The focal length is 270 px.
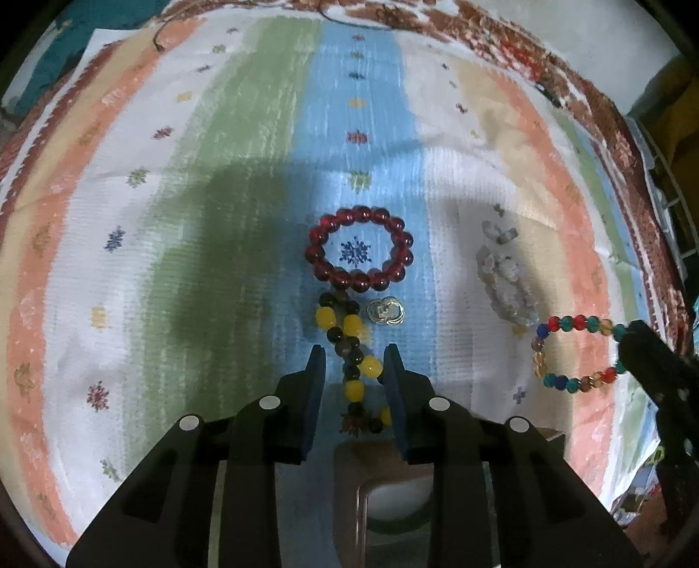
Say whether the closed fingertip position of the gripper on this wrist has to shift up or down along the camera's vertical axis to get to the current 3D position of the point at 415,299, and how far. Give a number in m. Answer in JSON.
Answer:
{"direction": "up", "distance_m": 0.027}

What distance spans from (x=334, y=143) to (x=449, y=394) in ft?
0.725

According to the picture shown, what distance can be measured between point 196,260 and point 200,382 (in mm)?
78

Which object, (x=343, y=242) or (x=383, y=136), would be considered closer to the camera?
(x=343, y=242)

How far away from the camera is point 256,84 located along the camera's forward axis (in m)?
0.208

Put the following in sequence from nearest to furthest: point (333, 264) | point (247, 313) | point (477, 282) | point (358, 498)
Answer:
point (358, 498) < point (247, 313) < point (333, 264) < point (477, 282)

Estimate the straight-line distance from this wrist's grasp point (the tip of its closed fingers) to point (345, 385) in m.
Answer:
0.041

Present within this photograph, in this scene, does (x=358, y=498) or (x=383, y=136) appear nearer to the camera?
(x=358, y=498)

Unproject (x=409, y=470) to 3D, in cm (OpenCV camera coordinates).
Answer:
(2.4, 8.1, 9.8)

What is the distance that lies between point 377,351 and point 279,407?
10.4 cm

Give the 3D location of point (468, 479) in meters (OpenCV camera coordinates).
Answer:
(0.027, 0.045, 0.048)

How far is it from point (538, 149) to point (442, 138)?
7.76 inches

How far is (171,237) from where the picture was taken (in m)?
0.152

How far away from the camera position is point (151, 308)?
13.8 cm

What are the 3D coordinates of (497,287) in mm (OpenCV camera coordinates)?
(120, -1, 204)

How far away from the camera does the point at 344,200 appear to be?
0.634 ft

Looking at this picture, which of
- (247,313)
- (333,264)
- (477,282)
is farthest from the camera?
(477,282)

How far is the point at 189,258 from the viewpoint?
0.503 feet

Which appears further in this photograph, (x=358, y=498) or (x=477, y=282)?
(x=477, y=282)

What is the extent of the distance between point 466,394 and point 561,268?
0.620 ft

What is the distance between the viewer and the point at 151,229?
0.490 ft

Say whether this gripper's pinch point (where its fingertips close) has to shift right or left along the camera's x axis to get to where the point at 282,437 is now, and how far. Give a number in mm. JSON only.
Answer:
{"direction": "left", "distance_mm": 21}

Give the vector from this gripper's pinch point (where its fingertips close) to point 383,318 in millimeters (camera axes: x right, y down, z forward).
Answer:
(20, -15, 48)

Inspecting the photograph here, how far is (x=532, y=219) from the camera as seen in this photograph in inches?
9.37

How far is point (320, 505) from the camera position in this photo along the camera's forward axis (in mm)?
132

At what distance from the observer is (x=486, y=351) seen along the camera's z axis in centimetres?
18.8

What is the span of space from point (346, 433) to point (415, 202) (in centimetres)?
17.9
